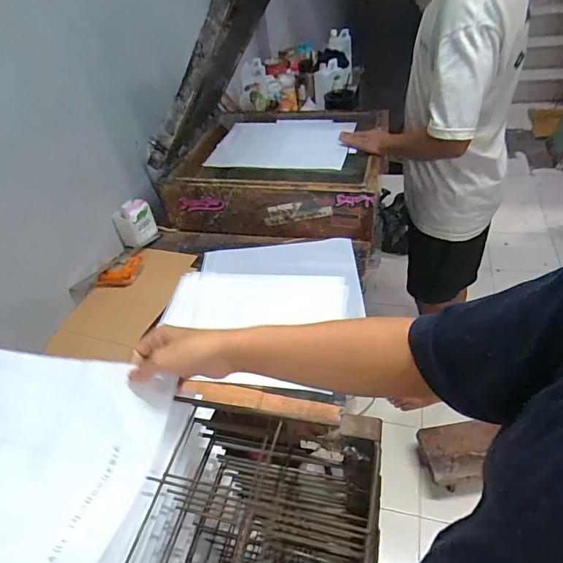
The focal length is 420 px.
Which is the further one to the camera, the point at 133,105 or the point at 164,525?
the point at 133,105

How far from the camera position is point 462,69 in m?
0.840

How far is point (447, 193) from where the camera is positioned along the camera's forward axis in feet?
3.465

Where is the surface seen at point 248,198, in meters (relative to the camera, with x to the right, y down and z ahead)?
(-0.086, -0.217, 1.099)

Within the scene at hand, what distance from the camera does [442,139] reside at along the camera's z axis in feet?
2.919

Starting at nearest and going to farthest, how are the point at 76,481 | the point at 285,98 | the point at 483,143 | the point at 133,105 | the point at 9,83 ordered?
the point at 76,481
the point at 483,143
the point at 9,83
the point at 133,105
the point at 285,98

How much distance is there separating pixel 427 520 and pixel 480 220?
901mm

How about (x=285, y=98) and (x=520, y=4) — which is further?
(x=285, y=98)

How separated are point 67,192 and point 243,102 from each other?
69.8 centimetres

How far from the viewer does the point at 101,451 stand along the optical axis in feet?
1.438

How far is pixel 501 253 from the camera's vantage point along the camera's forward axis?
6.731ft

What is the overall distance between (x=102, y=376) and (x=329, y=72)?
138.5 centimetres

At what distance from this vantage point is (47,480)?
42.2 centimetres

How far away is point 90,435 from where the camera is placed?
44.9 cm

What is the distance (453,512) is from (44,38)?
188.5cm

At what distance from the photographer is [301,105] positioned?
5.897 feet

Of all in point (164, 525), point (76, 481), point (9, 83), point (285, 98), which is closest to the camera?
point (76, 481)

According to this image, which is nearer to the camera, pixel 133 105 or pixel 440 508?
pixel 440 508

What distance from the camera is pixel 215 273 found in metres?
1.066

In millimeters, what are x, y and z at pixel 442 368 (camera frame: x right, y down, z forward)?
(153, 83, 403)

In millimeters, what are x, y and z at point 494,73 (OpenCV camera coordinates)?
(437, -426, 876)

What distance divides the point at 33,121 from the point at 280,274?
2.622 feet

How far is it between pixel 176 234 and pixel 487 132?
837 millimetres
